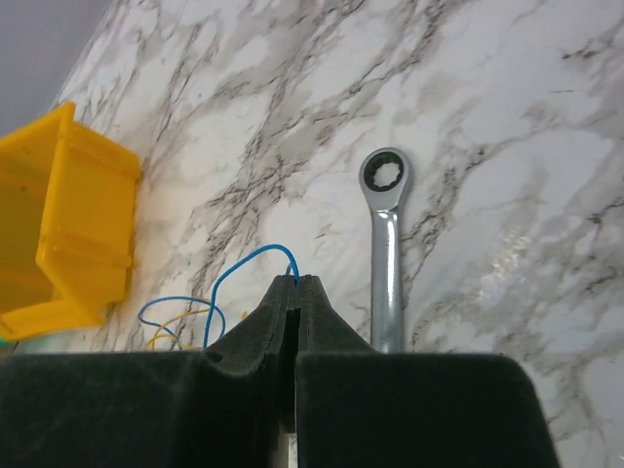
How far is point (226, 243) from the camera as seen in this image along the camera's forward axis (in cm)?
29.7

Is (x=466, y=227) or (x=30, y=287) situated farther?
(x=30, y=287)

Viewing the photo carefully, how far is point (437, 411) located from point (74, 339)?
423mm

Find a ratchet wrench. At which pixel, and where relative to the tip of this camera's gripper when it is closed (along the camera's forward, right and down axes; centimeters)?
(387,254), offset (7.6, 4.9, -0.9)

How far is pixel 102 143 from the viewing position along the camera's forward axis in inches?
12.86

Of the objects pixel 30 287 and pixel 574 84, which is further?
pixel 30 287

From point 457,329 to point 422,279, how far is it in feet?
0.106

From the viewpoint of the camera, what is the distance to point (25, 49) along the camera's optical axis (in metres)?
0.467

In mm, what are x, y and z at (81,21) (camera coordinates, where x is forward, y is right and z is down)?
(487, -300, -276)

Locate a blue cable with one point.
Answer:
[237,265]

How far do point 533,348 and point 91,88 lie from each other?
52.4 centimetres

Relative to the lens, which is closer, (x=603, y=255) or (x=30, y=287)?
(x=603, y=255)

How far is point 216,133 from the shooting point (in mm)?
330

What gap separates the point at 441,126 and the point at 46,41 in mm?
512

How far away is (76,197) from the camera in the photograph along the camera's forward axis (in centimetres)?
29.7

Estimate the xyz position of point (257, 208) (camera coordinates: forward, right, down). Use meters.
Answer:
(0.289, -0.043, -0.021)

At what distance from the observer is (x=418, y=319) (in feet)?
0.703

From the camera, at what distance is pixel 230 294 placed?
28.4cm

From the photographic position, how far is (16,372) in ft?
0.109
